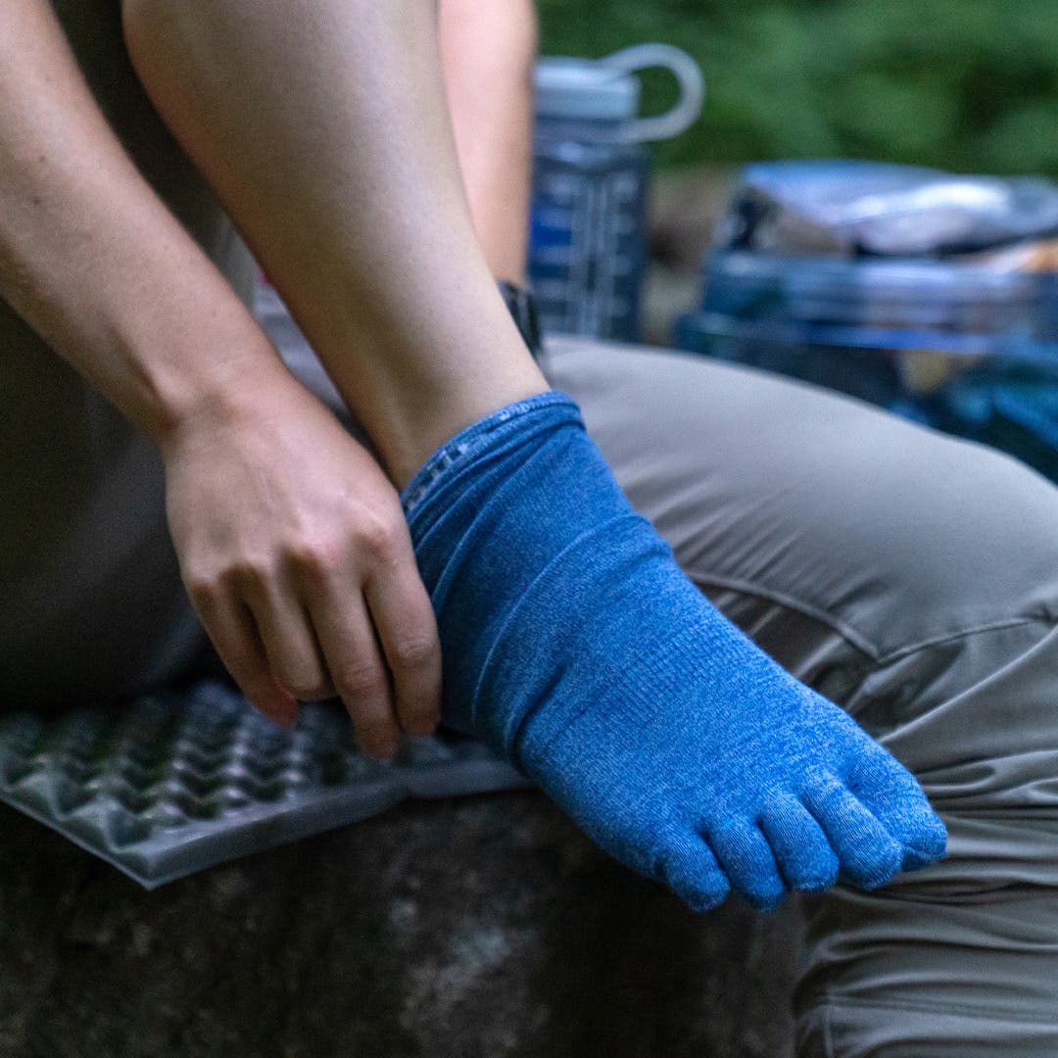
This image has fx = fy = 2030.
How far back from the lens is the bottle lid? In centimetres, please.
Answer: 131.0 centimeters
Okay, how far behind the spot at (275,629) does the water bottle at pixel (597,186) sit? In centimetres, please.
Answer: 88.3 centimeters
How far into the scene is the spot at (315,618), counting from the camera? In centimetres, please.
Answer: 45.8 centimeters
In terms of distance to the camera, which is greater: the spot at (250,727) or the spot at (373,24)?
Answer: The spot at (250,727)
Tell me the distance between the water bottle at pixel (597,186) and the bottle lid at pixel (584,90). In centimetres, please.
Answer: 6.6 centimeters
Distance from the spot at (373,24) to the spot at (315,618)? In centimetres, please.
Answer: 13.8 centimeters
